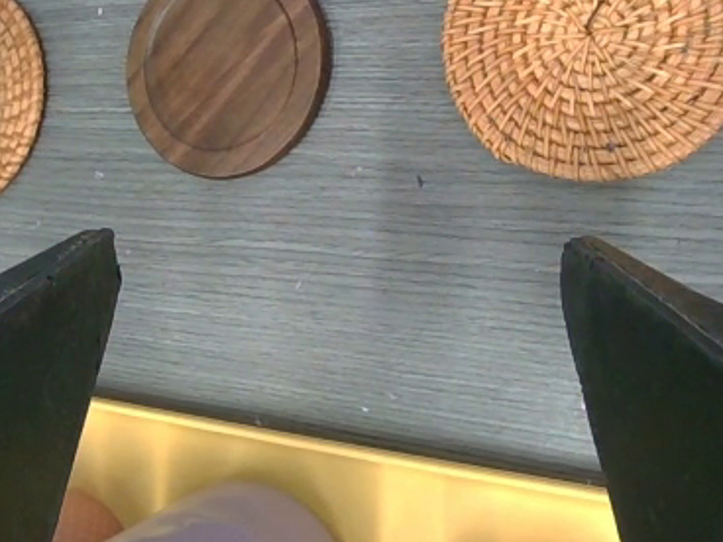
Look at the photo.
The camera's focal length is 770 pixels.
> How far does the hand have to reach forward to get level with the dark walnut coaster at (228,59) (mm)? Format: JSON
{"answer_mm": 138}
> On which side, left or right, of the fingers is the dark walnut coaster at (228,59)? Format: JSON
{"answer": "left"}
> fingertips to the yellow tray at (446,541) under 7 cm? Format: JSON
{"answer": false}
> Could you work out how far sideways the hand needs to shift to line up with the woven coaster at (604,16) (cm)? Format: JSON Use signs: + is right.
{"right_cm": 8.4}
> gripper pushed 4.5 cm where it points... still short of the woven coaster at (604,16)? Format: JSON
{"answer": true}
